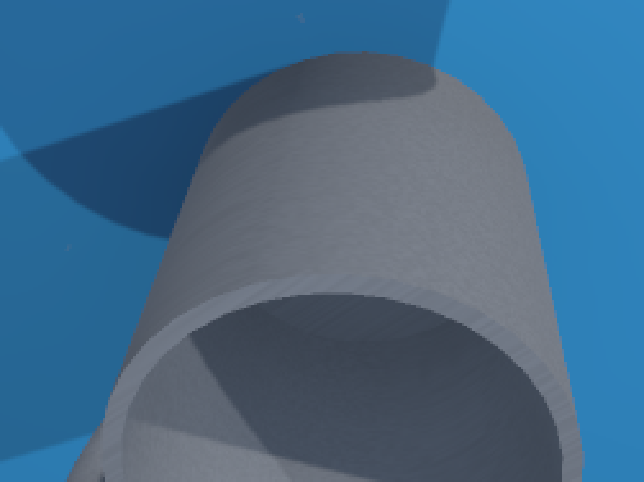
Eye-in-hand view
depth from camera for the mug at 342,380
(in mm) 225 mm
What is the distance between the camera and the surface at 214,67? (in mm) 209 mm
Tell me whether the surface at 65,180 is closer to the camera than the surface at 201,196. No
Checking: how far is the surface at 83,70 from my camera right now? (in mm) 212 mm
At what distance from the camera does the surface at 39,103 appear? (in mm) 216 mm
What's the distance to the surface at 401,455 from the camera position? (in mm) 204 mm
